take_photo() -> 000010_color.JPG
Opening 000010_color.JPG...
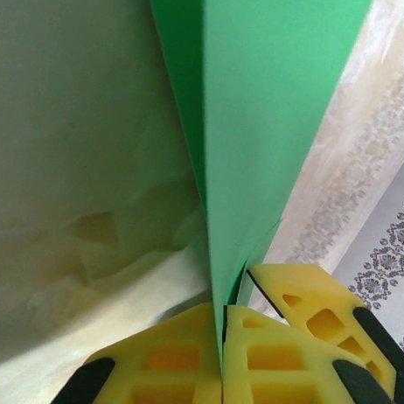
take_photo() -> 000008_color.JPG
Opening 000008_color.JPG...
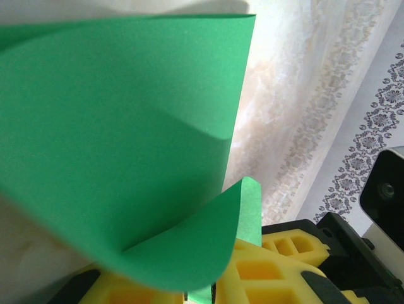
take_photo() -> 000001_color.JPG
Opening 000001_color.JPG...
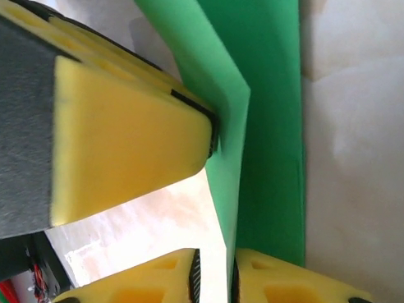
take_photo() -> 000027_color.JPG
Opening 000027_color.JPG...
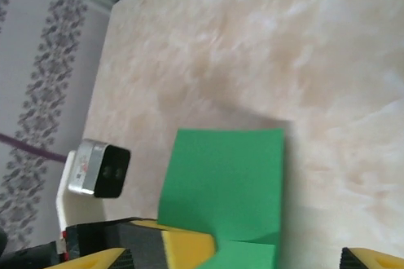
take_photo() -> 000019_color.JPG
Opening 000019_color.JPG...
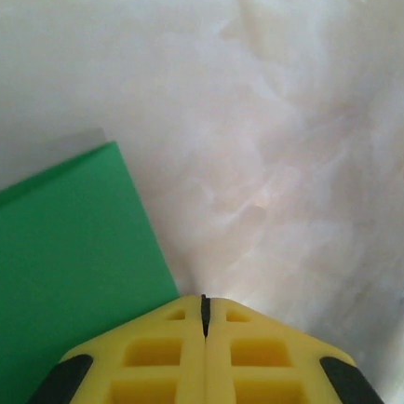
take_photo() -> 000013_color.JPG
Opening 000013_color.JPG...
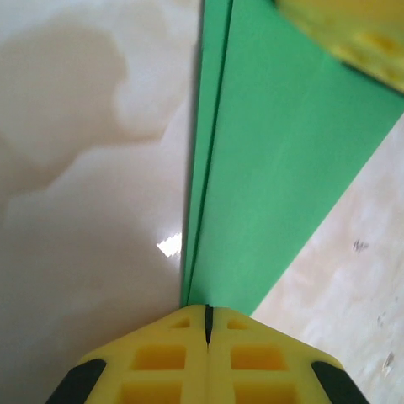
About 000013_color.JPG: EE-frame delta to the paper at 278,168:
0.02 m to the right, 0.04 m up, 0.03 m forward.
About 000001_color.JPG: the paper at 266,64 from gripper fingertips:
0.06 m.
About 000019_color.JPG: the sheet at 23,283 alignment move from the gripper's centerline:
0.03 m to the left, 0.03 m up.
